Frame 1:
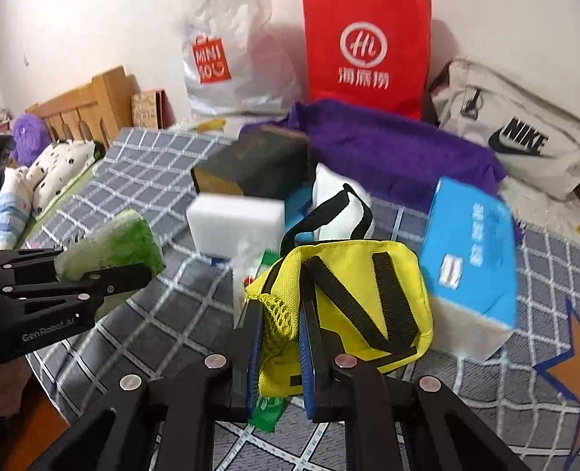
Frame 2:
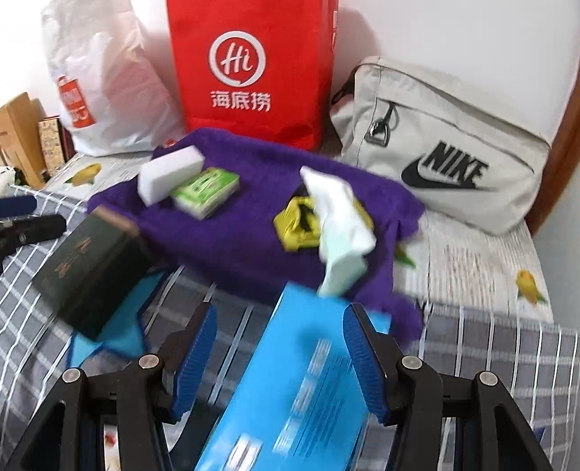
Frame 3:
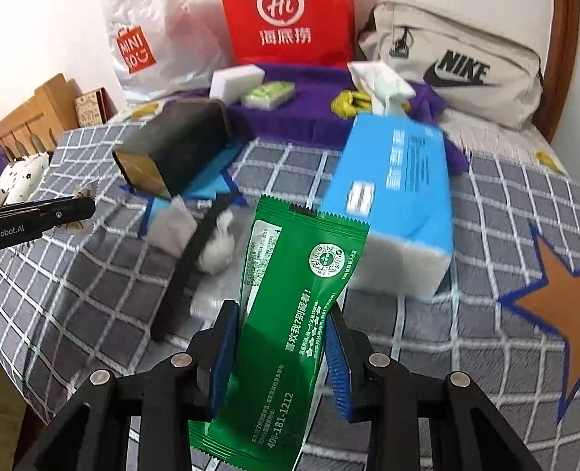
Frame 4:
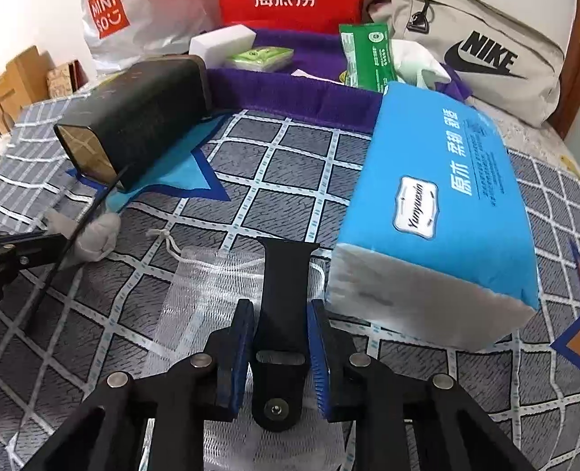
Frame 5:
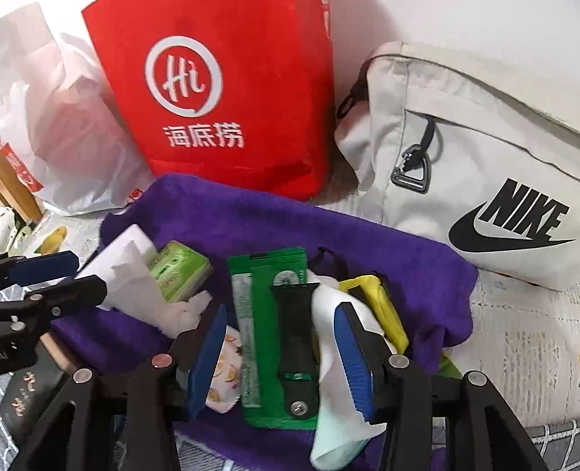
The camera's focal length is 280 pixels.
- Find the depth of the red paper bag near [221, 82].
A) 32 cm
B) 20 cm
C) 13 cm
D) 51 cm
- B)
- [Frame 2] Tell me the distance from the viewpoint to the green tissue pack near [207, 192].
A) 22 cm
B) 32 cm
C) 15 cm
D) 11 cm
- B)
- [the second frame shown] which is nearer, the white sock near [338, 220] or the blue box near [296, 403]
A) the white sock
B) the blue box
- B)
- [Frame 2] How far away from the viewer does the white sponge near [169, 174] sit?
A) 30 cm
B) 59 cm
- A)
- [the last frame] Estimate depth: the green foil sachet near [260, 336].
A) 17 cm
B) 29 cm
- A)
